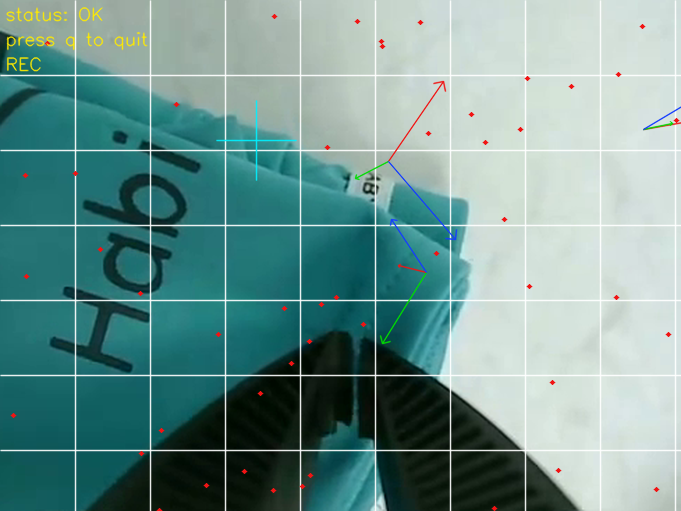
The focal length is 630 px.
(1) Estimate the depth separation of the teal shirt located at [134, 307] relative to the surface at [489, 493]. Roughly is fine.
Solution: 0.05 m
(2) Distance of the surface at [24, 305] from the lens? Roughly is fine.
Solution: 0.14 m
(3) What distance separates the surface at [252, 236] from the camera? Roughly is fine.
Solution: 0.13 m
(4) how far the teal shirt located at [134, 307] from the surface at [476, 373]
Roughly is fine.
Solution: 0.08 m
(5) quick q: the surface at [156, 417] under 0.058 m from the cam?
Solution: no
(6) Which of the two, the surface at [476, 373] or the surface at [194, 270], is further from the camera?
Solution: the surface at [476, 373]
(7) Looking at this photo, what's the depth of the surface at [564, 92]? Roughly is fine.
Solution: 0.15 m
